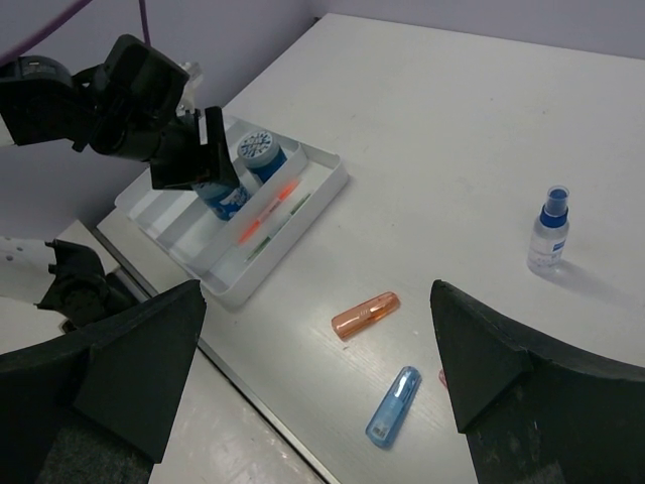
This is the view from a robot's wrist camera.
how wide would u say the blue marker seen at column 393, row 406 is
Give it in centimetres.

2.8 centimeters

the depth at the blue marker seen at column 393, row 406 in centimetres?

40.3 centimeters

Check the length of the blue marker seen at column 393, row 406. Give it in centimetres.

8.6 centimeters

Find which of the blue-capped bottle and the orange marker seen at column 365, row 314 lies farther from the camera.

The orange marker

